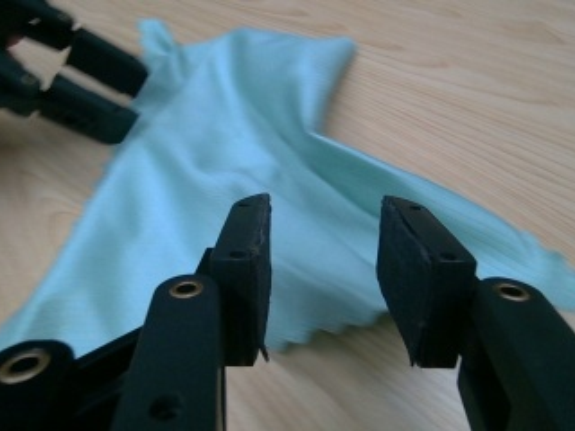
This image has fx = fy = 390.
Prompt: Need the farther of the surface at (112, 115) and the surface at (308, 403) from the camera.
Response: The surface at (112, 115).

Prompt: What distance is there between the surface at (256, 162) and the surface at (308, 403)?
Response: 4.6 inches.

Prompt: Using depth, how far is the surface at (293, 101) from the surface at (365, 315)?
Response: 4.9 inches.

Prompt: Depth estimate for the surface at (293, 101), please.
Response: 8.5 inches.

Prompt: How far is the surface at (101, 324) from me, looking through this camera?
Response: 6.2 inches.

Prompt: does the surface at (216, 135) sit closer to the lens than the surface at (365, 315) does
Response: Nope.

Prompt: The surface at (112, 115) is how far from the surface at (101, 324)?
Response: 4.3 inches.

